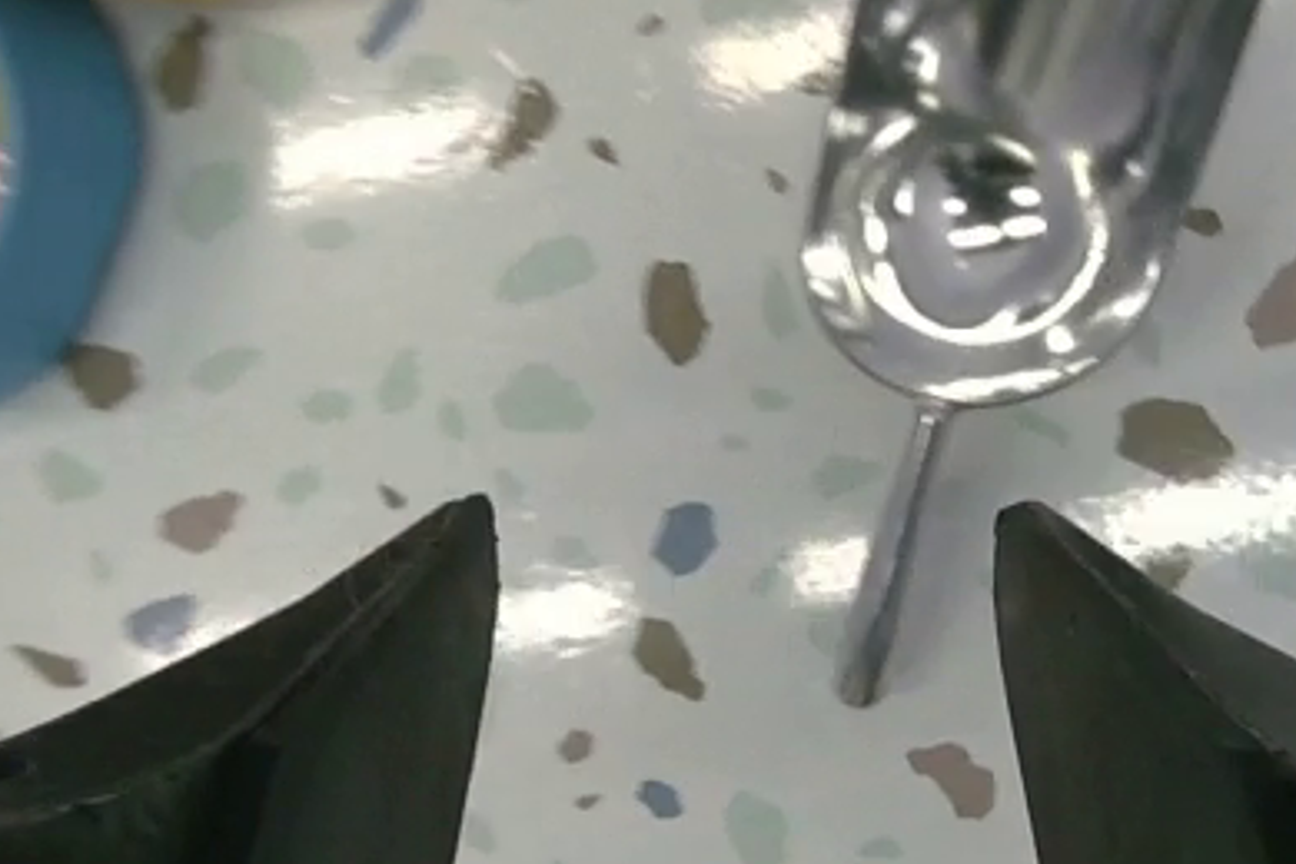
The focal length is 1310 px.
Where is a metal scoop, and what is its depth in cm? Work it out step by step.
Pixel: (1045, 24)
Edges: (829, 116), (1177, 227)
Span in pixels = sqrt((1177 - 829)**2 + (227 - 116)**2) = 365 px
Actual span ~ 5.8 cm
Distance from the camera = focal length * actual span / span in pixels = 1310 * 5.8 / 365 = 20.8 cm
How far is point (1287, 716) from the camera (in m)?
0.09
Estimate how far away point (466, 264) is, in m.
0.26
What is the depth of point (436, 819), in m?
0.12
